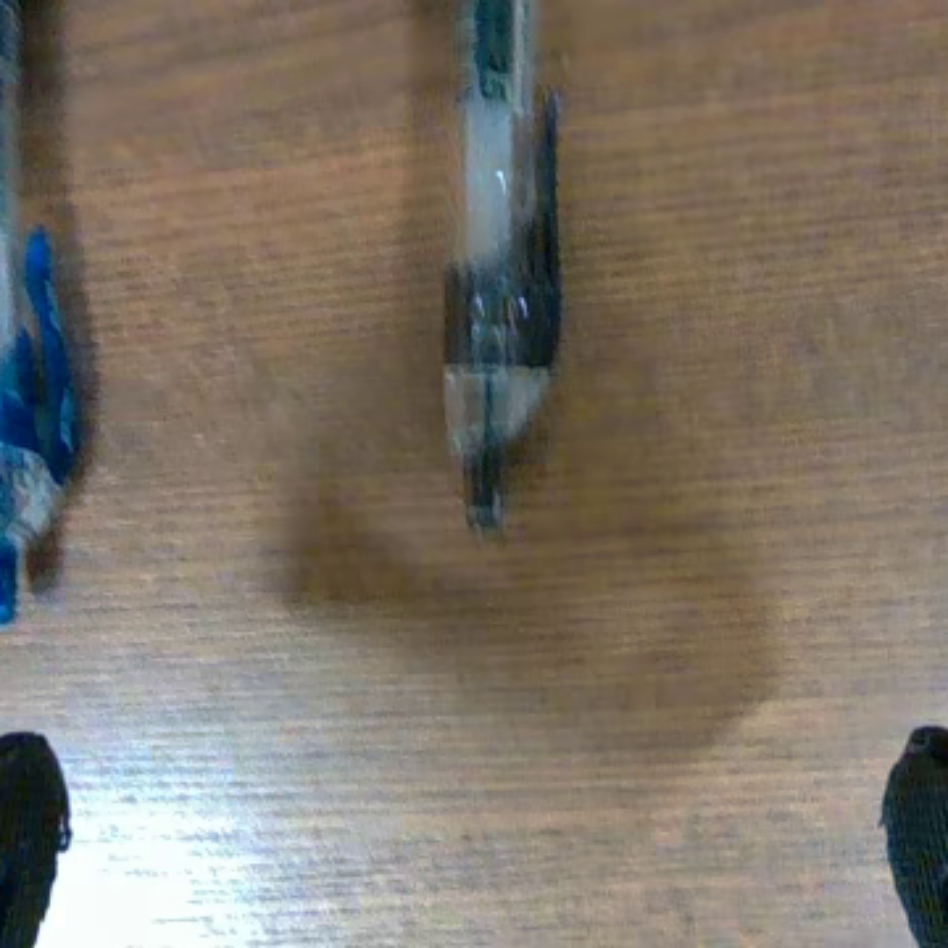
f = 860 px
Question: how far away is the blue pen seen at (9, 412) from the camera in this shot
Answer: about 116mm

Question: What move in the plane normal to the approach direction makes the tool tip face the blue pen seen at (9, 412) head-on?
Answer: left 65mm, then up 29mm

